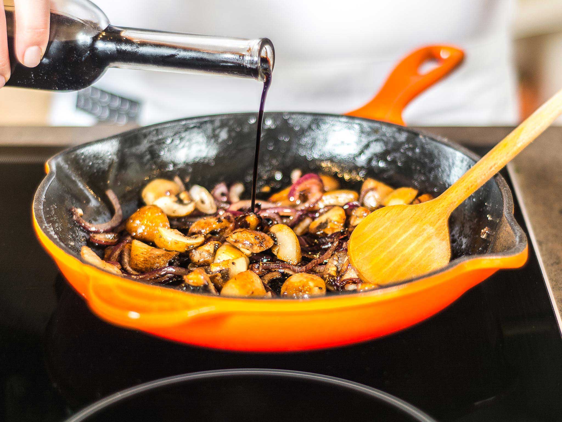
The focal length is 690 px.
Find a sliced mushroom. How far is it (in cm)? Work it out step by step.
Pixel: (177, 240)
Edge pixels: (154, 238), (202, 243)
Apparent size = sqrt((202 - 154)**2 + (243 - 238)**2) = 48 px
Physical size ~ 2.7 cm
Distance from the camera = focal length * physical size / apparent size = 690 * 2.7 / 48 = 38.8 cm
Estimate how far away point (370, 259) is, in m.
0.360
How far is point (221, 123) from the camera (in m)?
0.459
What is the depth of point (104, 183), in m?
0.421
